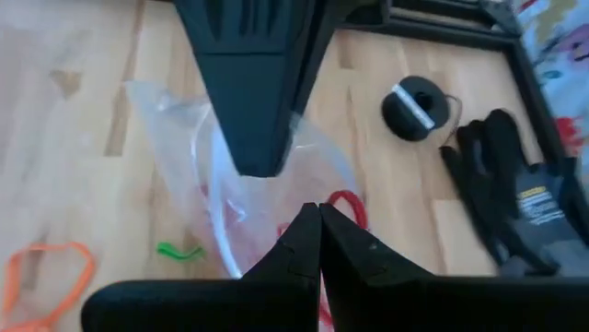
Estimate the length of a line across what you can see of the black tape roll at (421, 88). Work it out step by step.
Real size: about 7.1 cm
Opposite edges: (393, 132), (438, 87)
Apparent size = sqrt((438 - 393)^2 + (132 - 87)^2) = 64 px
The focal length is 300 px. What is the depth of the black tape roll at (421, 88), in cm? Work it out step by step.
Depth = focal length * real size / apparent size = 300 * 7.1 / 64 = 33.3 cm
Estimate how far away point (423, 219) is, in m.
0.315
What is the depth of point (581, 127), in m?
1.011
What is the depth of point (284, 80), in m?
0.078
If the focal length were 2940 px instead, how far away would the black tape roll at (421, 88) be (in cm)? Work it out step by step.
Depth = focal length * real size / apparent size = 2940 * 7.1 / 64 = 326.2 cm
